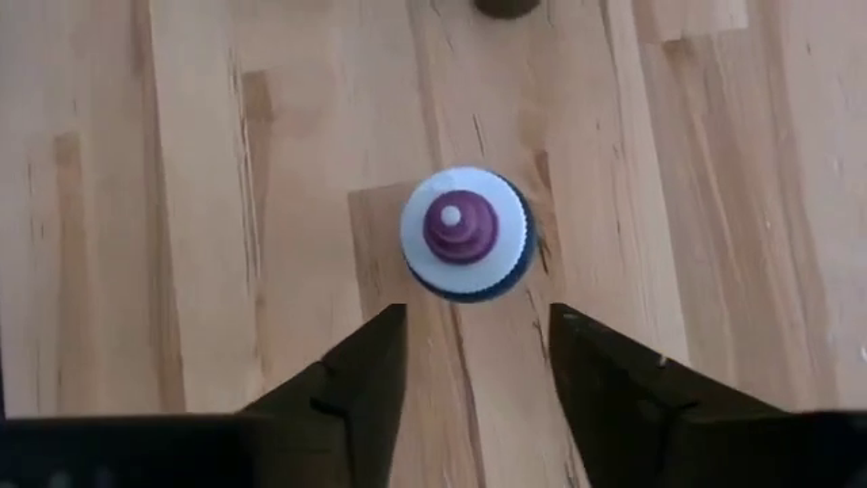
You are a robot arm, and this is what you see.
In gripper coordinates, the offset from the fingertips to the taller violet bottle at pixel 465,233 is 0.006 metres left, 0.028 metres up and 0.014 metres back.
